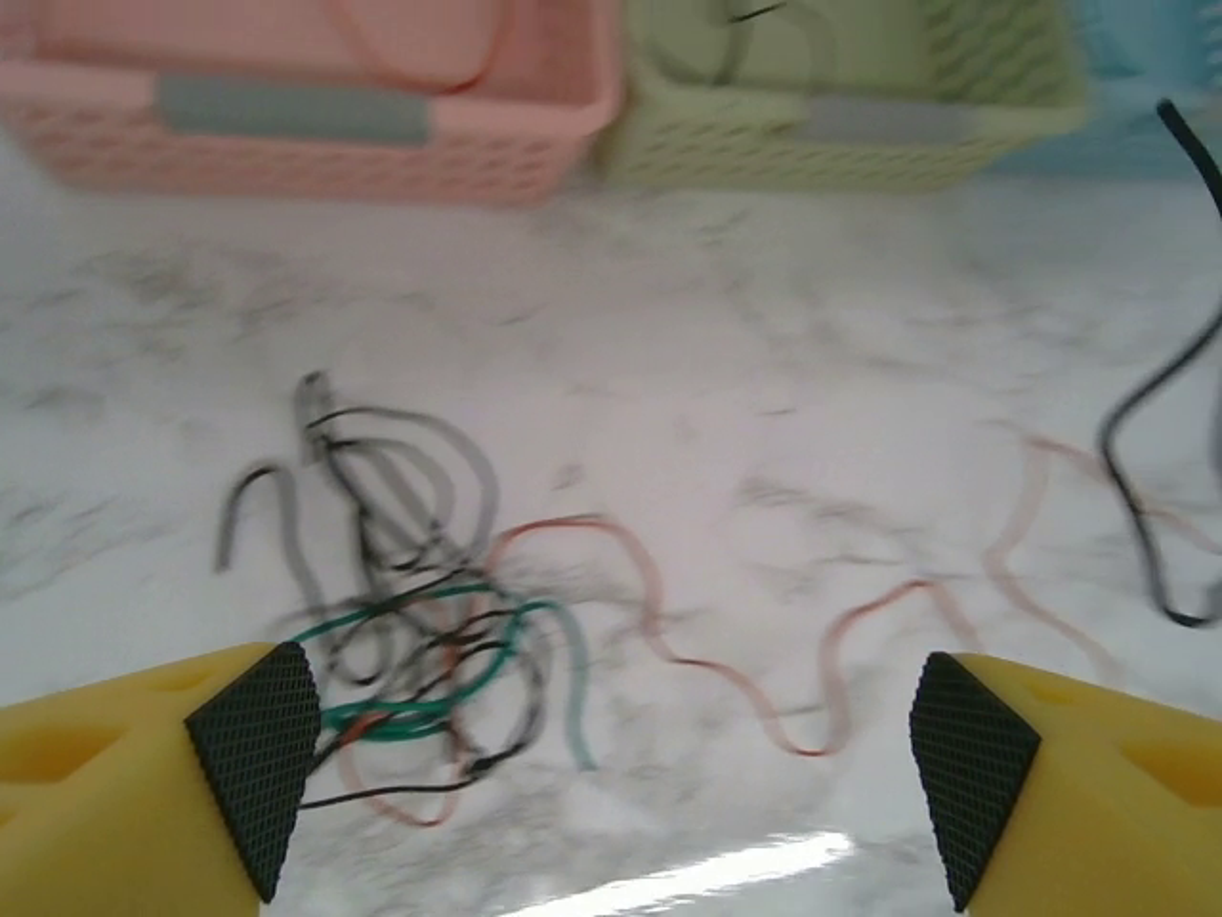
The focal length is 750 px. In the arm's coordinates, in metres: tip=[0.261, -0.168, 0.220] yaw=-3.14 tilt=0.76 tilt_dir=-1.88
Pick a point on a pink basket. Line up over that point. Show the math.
Pink basket: pixel (503, 142)
Spot straight below the gripper: (467, 635)
Gap right in the image ≈ -0.003 m
Gap up in the image ≈ 0.174 m
Image right, in the arm's axes = (cos(yaw), sin(yaw)) = (cos(-3.14), sin(-3.14)) = (-1.000, -0.002)
Image up, in the arm's axes = (-sin(yaw), cos(yaw)) = (0.002, -1.000)
Move = gap right × image right + gap up × image up = -0.003 × (-1.000, -0.002) + 0.174 × (0.002, -1.000) = (0.003, -0.174) m
Goal = tip + move = (0.261, -0.168) + (0.003, -0.174) = (0.264, -0.342) m
Length of the move = √(0.003² + (-0.174)²) = 0.174 m
Lined up before the move (within 0.02 m)? 0.174 ≥ 0.02, so no
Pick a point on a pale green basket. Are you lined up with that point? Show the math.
Pale green basket: pixel (965, 62)
Spot straight below the gripper: (467, 635)
Gap right in the image ≈ 0.228 m
Gap up in the image ≈ 0.283 m
Image right, in the arm's axes = (cos(yaw), sin(yaw)) = (cos(-3.14), sin(-3.14)) = (-1.000, -0.002)
Image up, in the arm's axes = (-sin(yaw), cos(yaw)) = (0.002, -1.000)
Move = gap right × image right + gap up × image up = 0.228 × (-1.000, -0.002) + 0.283 × (0.002, -1.000) = (-0.227, -0.283) m
Goal = tip + move = (0.261, -0.168) + (-0.227, -0.283) = (0.034, -0.451) m
Length of the move = √((-0.227)² + (-0.283)²) = 0.363 m
Lined up (within 0.02 m)? 0.363 ≥ 0.02, so no
